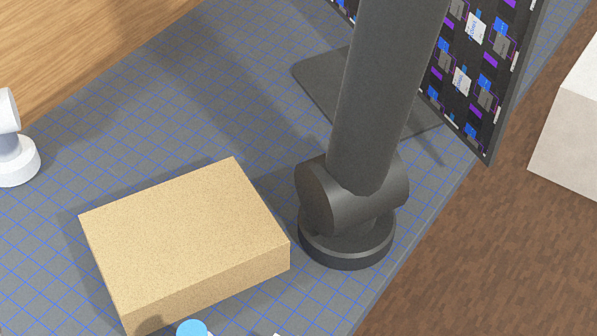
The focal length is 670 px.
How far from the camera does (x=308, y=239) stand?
815 millimetres

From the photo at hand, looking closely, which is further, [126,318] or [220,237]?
[220,237]

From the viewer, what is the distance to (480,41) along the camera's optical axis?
74.7 cm

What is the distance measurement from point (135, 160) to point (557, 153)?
1.464 metres

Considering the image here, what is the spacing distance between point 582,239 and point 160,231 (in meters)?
1.521

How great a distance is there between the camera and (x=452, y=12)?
0.773 m

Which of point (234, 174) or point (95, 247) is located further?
point (234, 174)

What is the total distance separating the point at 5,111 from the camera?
830mm

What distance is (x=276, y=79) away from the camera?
3.482 feet

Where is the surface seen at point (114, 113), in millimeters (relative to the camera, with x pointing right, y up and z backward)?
(-275, 81, -1003)

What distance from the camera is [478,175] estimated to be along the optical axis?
6.902 ft

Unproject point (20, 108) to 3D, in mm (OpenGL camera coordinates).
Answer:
(-455, 98, -1101)

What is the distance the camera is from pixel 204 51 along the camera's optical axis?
3.625 ft

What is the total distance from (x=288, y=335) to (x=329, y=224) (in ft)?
0.444

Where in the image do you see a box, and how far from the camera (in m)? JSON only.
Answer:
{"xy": [184, 245], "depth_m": 0.774}

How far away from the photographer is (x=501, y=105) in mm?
754

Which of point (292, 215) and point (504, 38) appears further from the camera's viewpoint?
point (292, 215)

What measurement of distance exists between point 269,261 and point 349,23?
406 mm
